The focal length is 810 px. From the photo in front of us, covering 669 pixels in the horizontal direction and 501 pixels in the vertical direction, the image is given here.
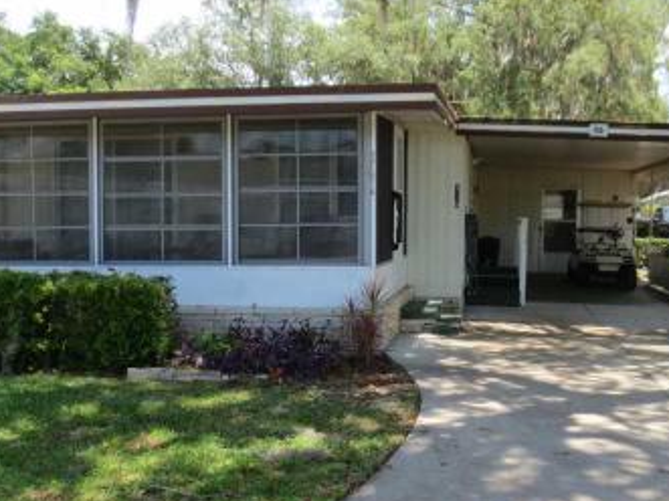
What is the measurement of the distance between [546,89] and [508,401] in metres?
17.6

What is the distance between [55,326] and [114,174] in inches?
85.5

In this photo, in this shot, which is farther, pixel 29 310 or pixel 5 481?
pixel 29 310

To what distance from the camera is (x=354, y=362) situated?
8170 millimetres

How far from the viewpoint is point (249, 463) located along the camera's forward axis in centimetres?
518

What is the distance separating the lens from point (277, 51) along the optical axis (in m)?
25.4

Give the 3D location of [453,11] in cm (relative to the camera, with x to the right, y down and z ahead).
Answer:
(354, -710, 2382)

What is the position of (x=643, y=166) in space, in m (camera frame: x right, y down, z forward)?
(6.74, -1.83, 17.38)

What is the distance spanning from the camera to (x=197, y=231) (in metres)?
9.48

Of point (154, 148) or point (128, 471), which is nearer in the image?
point (128, 471)

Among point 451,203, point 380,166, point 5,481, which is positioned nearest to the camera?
point 5,481

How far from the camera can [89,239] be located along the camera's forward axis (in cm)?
980

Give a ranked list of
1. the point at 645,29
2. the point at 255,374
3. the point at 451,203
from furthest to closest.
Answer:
the point at 645,29 > the point at 451,203 > the point at 255,374

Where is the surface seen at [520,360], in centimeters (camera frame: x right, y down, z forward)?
(200, 118, 864)

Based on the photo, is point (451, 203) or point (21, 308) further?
point (451, 203)

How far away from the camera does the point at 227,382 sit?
7595 mm

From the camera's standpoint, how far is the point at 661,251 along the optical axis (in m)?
18.5

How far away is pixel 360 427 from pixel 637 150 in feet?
31.8

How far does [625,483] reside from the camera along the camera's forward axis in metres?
4.88

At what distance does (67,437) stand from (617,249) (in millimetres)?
12957

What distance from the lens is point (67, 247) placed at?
9.93m

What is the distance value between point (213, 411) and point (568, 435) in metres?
2.75

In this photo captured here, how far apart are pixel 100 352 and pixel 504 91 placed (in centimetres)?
1758
